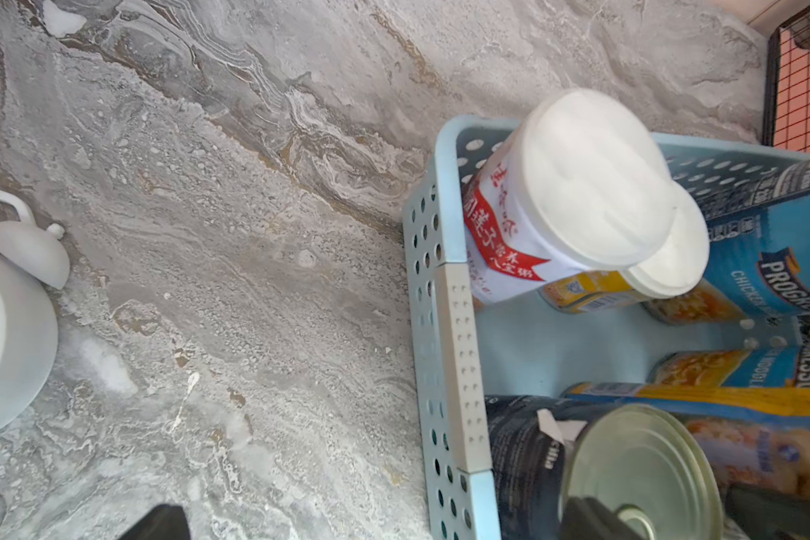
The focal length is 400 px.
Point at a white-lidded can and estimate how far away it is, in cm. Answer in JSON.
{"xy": [572, 196], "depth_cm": 13.8}
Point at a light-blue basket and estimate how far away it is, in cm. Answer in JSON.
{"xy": [528, 348], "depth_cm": 26.2}
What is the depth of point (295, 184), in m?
0.238
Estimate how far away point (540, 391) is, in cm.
25.9
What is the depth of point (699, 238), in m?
0.214
